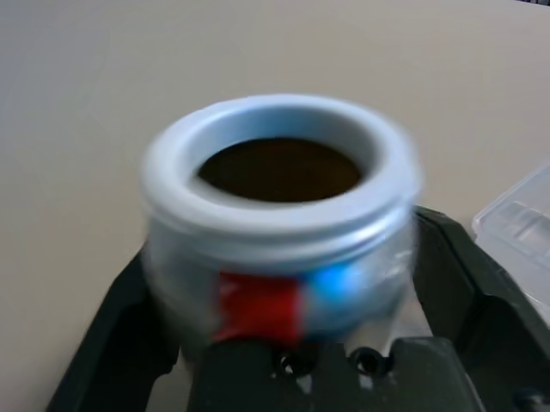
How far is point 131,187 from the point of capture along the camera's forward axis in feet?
0.670

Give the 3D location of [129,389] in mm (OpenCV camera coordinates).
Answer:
(-34, 42, 77)

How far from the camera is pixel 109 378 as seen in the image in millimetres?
69

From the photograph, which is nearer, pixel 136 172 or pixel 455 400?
pixel 455 400

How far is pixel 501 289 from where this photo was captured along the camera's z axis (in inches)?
2.83

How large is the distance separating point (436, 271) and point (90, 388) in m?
0.084

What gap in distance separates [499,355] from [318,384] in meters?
0.042

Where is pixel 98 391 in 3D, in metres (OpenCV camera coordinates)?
(-0.035, 0.036, 0.065)

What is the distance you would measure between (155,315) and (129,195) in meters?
0.136

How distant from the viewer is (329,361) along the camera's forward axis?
0.060m

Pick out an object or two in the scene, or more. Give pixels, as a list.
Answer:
- small cylindrical silver-grey metal bottle (284, 223)

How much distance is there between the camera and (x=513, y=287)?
73mm

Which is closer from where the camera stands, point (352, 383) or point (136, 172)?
point (352, 383)

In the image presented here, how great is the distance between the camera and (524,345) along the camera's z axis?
65 mm

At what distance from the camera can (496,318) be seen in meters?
0.072

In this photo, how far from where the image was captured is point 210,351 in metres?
0.063
